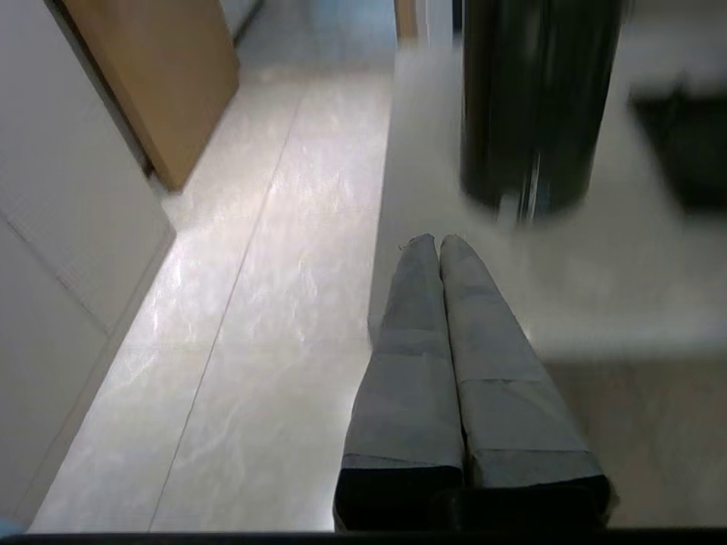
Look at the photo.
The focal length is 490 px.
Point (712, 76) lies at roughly 0.63 m from the camera.
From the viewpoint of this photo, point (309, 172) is 2.23 m away.
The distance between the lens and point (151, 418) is 1.41 m.
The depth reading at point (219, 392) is 1.43 m.
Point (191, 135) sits 2.42 m from the camera.
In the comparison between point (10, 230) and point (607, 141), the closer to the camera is point (607, 141).
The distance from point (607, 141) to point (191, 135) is 2.22 m.
